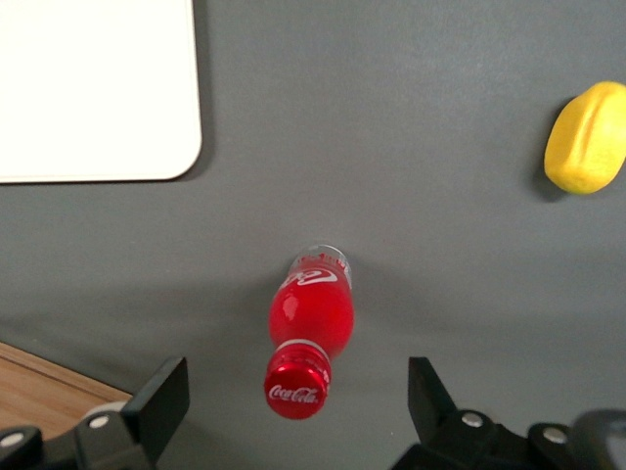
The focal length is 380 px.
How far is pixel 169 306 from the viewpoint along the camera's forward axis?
34.6 centimetres

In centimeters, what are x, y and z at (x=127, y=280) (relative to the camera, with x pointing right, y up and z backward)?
(-17.4, -4.1, -34.4)

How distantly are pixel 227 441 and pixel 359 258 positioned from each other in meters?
0.225

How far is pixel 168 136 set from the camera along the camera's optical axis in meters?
0.315

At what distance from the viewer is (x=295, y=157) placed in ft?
1.046

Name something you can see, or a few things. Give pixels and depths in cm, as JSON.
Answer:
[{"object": "bottle", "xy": [310, 324], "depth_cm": 19.8}]

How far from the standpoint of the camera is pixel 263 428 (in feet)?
1.197

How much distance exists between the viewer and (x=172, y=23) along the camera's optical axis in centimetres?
30.2

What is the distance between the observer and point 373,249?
1.081 ft

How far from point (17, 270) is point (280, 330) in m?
0.295

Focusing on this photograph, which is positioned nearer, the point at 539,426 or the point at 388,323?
the point at 539,426

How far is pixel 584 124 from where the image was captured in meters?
0.271

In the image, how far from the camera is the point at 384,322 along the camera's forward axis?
0.341 m

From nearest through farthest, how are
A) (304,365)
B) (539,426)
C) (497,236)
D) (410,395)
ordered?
1. (539,426)
2. (410,395)
3. (304,365)
4. (497,236)

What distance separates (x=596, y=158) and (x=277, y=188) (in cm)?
24.2

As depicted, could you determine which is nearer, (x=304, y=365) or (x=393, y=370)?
(x=304, y=365)

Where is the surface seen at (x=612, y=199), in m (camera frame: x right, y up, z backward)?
(0.249, 0.031, -0.315)

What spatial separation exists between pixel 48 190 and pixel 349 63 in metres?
0.285
